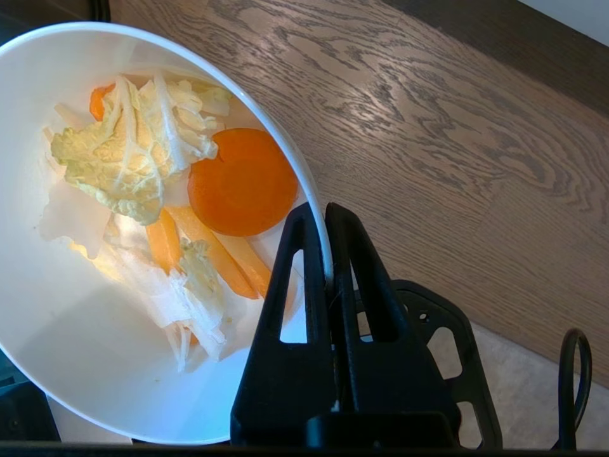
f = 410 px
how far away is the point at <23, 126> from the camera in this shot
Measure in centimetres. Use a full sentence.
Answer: The point at <23, 126> has a depth from the camera of 12.8 centimetres.
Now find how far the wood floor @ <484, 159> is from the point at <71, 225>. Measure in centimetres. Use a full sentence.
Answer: The direct distance between the point at <71, 225> and the wood floor @ <484, 159> works out to 74.0 centimetres.
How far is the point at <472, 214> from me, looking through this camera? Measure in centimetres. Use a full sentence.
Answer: The distance from the camera to the point at <472, 214> is 77.0 centimetres.
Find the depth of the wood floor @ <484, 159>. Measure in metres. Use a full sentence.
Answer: The camera sees the wood floor @ <484, 159> at a depth of 0.748 metres.
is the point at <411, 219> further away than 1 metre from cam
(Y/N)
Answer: N
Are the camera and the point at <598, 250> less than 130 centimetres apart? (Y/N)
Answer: Y
